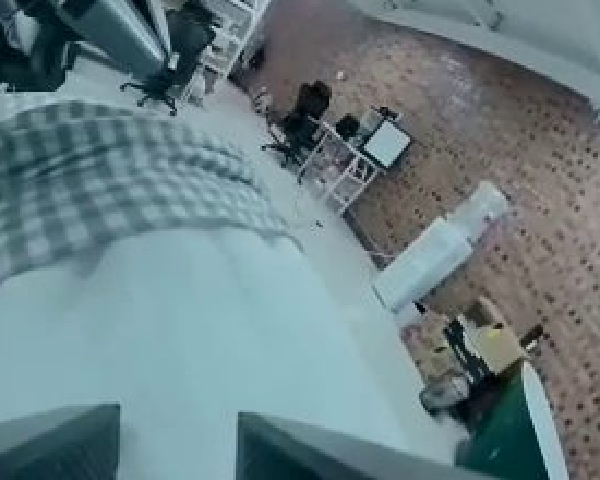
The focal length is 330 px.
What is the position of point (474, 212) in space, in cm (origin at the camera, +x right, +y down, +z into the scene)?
(141.9, -21.5, 274.4)

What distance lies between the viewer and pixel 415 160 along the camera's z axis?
12.170 feet

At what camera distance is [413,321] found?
9.008 ft

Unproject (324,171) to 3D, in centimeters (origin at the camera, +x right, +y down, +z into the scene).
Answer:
(30.5, -82.1, 410.7)

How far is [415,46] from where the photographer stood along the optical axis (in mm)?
4095

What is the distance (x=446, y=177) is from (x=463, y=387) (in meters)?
1.995

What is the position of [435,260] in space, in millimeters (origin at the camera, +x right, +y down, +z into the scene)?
(1102, 162, 2793)

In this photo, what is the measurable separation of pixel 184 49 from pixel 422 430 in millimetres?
3578

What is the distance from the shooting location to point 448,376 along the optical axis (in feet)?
7.548

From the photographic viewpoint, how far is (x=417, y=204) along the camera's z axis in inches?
139.75

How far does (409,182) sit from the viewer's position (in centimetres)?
368.6

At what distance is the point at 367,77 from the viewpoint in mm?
4562

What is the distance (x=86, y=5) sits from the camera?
13.6 centimetres

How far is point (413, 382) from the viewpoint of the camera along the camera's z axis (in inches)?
93.57
